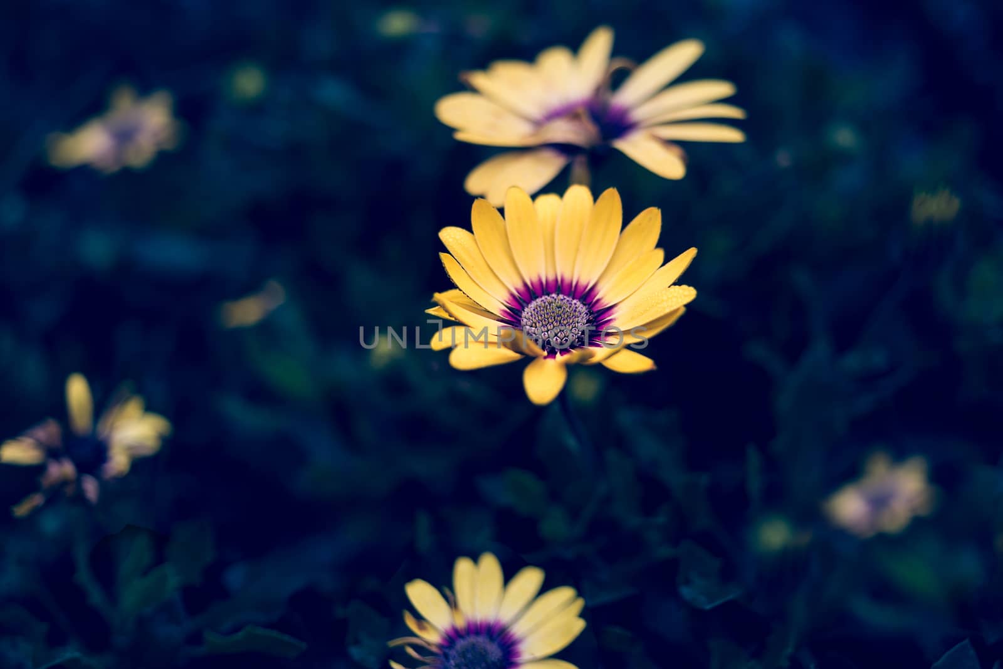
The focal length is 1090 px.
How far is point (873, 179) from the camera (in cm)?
28.4
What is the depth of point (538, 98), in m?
0.22
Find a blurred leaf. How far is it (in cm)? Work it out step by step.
Location: (253, 643)
Edge pixels: (203, 640), (306, 645)
Apparent span = √((306 − 203)² + (645 − 640)²) = 103 px
True span ≈ 1.9 cm
Depth = focal length × true span / apparent span = 1090 × 1.9 / 103 = 20.1 cm
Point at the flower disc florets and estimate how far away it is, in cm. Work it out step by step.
Location: (556, 322)
Edge pixels: (519, 319), (591, 326)
Apparent span = √((591 − 519)² + (326 − 319)²) = 72 px
True span ≈ 1.3 cm
Depth = focal length × true span / apparent span = 1090 × 1.3 / 72 = 19.7 cm
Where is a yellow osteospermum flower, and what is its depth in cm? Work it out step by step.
Location: (586, 113)
Edge pixels: (444, 122), (733, 92)
Apparent span = √((733 − 444)² + (122 − 92)²) = 291 px
True span ≈ 5.7 cm
Depth = focal length × true span / apparent span = 1090 × 5.7 / 291 = 21.4 cm
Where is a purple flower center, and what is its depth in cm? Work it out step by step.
Location: (598, 116)
Edge pixels: (550, 110), (634, 125)
Apparent span = √((634 − 550)² + (125 − 110)²) = 85 px
True span ≈ 1.7 cm
Depth = focal length × true span / apparent span = 1090 × 1.7 / 85 = 21.8 cm
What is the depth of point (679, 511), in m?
0.22
